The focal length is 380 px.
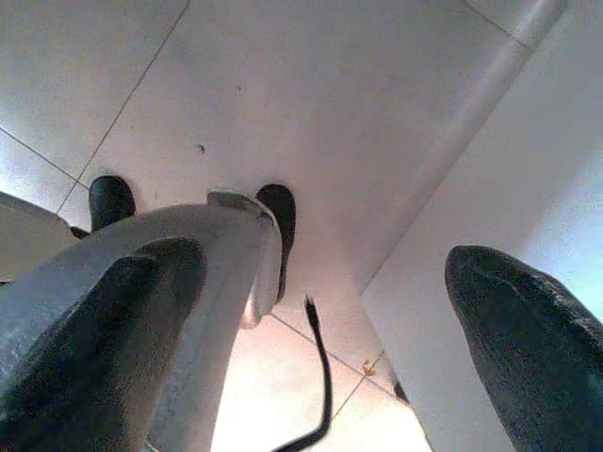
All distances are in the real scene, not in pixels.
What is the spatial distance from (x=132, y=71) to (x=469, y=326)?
0.630m

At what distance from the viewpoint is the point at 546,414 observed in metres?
0.066

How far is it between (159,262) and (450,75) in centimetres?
59.6

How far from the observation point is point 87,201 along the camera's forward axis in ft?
1.998

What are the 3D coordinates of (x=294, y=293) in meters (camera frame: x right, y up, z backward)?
(-0.012, -0.117, -0.621)

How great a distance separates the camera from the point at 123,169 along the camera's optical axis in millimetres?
599

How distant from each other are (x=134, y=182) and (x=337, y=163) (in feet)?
1.052

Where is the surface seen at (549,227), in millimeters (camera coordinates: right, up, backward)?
(183, -4, -281)

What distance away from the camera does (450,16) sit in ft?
1.840

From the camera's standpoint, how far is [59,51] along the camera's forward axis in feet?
1.941

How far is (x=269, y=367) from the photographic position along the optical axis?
2.109 ft

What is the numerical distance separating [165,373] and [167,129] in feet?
1.837

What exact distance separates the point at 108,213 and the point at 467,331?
0.597m

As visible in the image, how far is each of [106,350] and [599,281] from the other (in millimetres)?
259

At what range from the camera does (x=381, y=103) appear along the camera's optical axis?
1.888ft

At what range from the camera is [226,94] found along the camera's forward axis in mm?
577

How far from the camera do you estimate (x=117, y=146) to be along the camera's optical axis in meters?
0.595

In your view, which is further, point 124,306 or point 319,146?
point 319,146

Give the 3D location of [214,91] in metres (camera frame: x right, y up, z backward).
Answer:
(-0.132, 0.196, -0.577)

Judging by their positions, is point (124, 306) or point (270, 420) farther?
point (270, 420)
